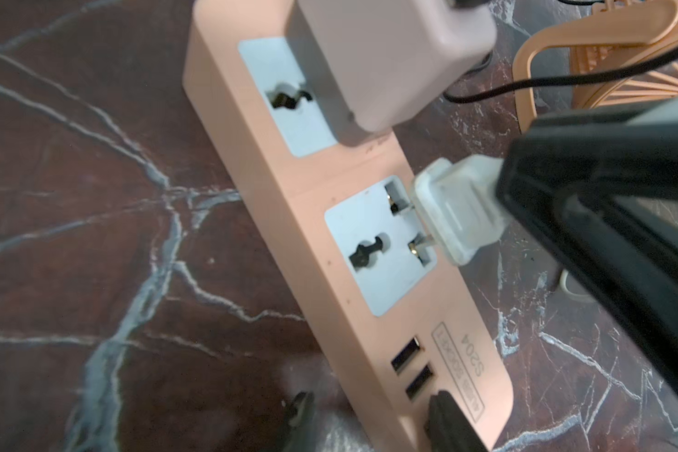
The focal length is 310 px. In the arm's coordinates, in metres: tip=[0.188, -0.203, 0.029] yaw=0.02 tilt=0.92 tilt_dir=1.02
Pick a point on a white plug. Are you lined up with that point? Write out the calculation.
White plug: at (464, 217)
Going straight down, the gripper lands at: (370, 403)
Error right in the picture ≈ 0.007 m
Error up in the picture ≈ 0.049 m
Picture right, in the arm's axes = (cos(yaw), sin(yaw)) = (cos(0.02), sin(0.02)) = (1.000, 0.020)
Picture up, in the arm's axes = (-sin(yaw), cos(yaw)) = (-0.020, 1.000)
Move = error right * picture right + error up * picture up = 0.007 * (1.000, 0.020) + 0.049 * (-0.020, 1.000) = (0.006, 0.049) m
Goal = tip + move = (0.188, -0.203) + (0.006, 0.049) = (0.194, -0.154) m
Length of the move = sqrt(0.006^2 + 0.049^2) = 0.049 m
Lined up (within 0.02 m)? 0.049 >= 0.02, so no
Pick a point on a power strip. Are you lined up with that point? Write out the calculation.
Power strip: at (385, 301)
Going straight down, the gripper lands at: (370, 403)
Error right in the picture ≈ 0.000 m
Error up in the picture ≈ 0.029 m
Picture right, in the arm's axes = (cos(yaw), sin(yaw)) = (cos(0.02), sin(0.02)) = (1.000, 0.020)
Picture up, in the arm's axes = (-sin(yaw), cos(yaw)) = (-0.020, 1.000)
Move = error right * picture right + error up * picture up = 0.000 * (1.000, 0.020) + 0.029 * (-0.020, 1.000) = (-0.001, 0.029) m
Goal = tip + move = (0.188, -0.203) + (-0.001, 0.029) = (0.187, -0.174) m
Length of the move = sqrt((-0.001)^2 + 0.029^2) = 0.029 m
Lined up (within 0.02 m)? 0.029 >= 0.02, so no
